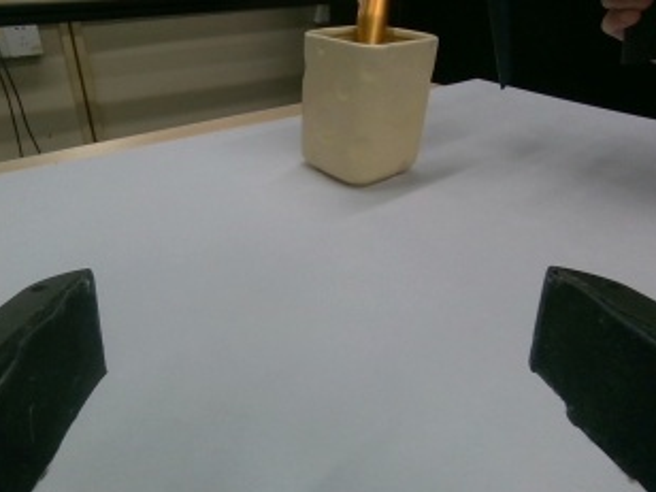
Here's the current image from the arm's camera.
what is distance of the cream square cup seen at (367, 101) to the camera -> The cream square cup seen at (367, 101) sits about 33.4 centimetres away.
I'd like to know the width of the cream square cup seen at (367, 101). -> Looks like 9.8 centimetres.
